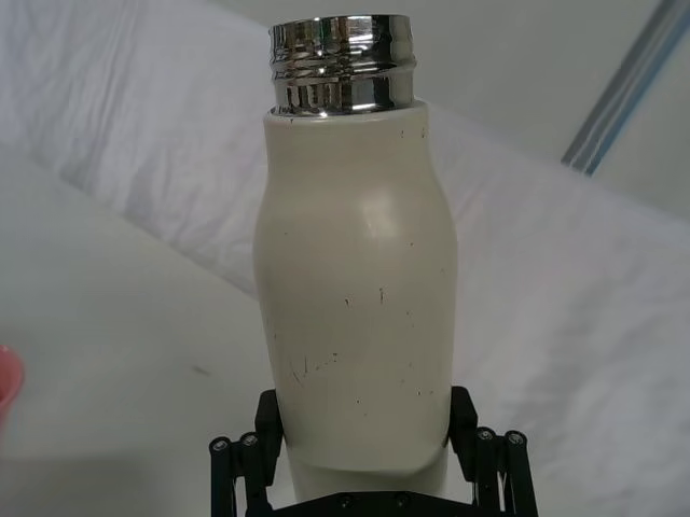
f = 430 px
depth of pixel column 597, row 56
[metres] 0.608 metres
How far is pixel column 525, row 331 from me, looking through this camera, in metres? 0.510 metres
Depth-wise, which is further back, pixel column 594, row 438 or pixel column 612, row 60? pixel column 612, row 60
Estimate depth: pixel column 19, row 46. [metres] 0.661 metres
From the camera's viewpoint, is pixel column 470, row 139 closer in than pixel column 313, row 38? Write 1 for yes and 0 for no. 0
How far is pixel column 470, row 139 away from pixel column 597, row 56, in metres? 0.294 metres
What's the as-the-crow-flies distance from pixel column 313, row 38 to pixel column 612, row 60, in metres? 0.680 metres
